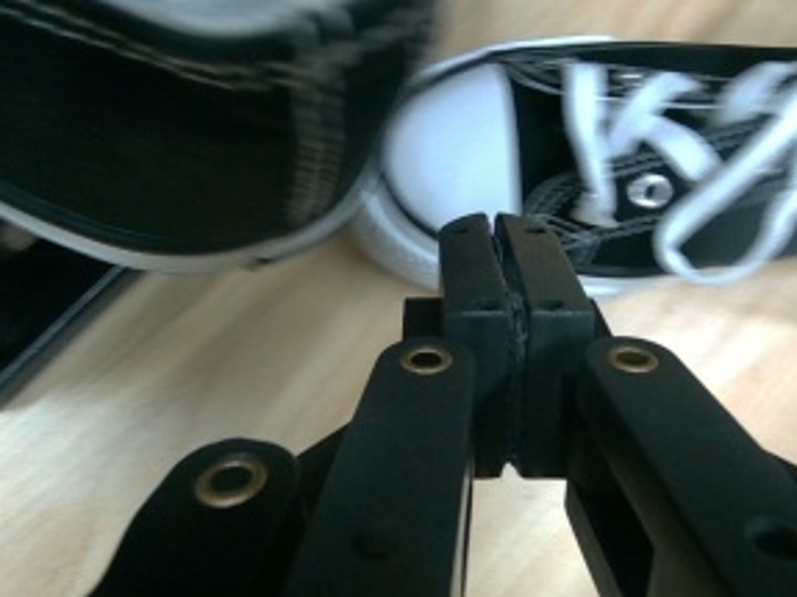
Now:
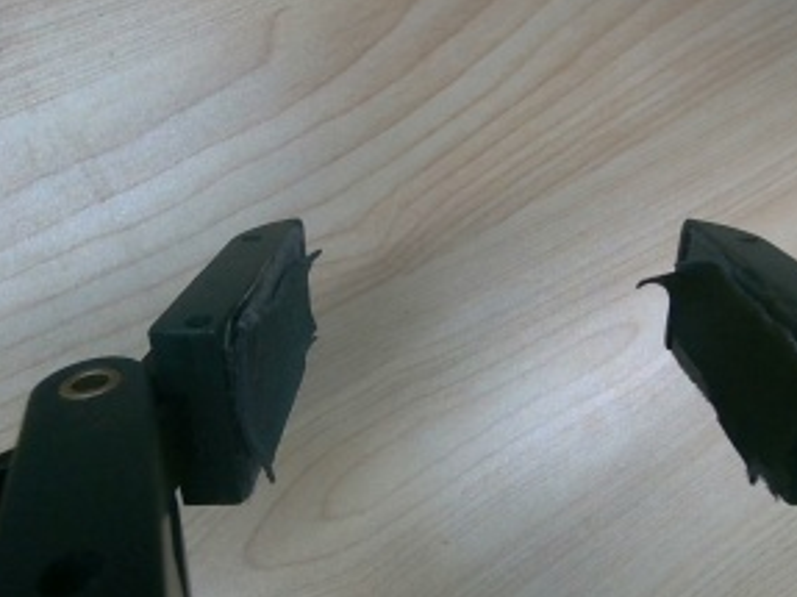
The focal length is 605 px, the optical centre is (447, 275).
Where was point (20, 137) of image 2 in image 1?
out of view
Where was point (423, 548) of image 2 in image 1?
out of view
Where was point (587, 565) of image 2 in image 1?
out of view
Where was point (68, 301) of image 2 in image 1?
out of view
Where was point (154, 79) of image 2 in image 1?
out of view
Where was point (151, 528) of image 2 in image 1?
on the gripper
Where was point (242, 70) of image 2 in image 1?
out of view
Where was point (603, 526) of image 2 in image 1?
out of view
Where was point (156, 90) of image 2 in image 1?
out of view
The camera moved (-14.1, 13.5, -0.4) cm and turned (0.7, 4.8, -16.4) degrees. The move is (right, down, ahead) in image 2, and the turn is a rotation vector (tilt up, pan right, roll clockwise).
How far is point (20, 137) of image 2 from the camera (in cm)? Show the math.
Match in image 1: out of view, so can't triangulate
Estimated depth: about 15.5 cm
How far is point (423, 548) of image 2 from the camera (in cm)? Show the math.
Match in image 1: out of view, so can't triangulate
Estimated depth: about 16.0 cm
